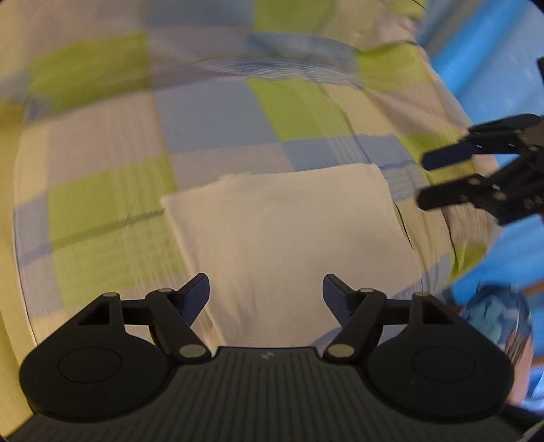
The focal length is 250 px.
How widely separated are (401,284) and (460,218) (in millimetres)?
260

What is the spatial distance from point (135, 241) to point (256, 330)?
0.167 meters

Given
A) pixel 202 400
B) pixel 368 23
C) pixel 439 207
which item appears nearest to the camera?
pixel 202 400

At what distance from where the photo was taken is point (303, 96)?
0.443 metres

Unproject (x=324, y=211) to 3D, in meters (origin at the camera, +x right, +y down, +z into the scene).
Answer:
(0.082, -0.008, 0.361)

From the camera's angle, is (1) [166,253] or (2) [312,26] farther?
(2) [312,26]

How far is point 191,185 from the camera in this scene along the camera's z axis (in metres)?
0.302

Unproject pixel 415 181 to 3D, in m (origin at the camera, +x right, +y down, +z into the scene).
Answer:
(0.317, -0.075, 0.473)

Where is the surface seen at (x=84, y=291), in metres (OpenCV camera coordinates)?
(-0.199, 0.081, 0.213)

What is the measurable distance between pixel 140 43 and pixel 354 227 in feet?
1.338

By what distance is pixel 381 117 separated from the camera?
1.700ft

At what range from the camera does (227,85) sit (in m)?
0.385

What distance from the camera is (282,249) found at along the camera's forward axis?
1.025 ft

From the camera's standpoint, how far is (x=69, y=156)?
0.253 metres

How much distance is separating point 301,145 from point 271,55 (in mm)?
196

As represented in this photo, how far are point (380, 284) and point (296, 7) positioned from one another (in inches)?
18.91

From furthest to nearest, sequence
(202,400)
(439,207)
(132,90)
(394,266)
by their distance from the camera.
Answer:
(394,266), (132,90), (439,207), (202,400)

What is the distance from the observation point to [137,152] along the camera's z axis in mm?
290

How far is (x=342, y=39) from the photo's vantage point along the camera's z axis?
44.6 cm

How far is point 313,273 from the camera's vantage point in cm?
31.6

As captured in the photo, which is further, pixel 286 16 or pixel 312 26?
pixel 312 26

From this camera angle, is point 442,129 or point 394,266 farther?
point 442,129

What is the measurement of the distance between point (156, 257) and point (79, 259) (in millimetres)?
94
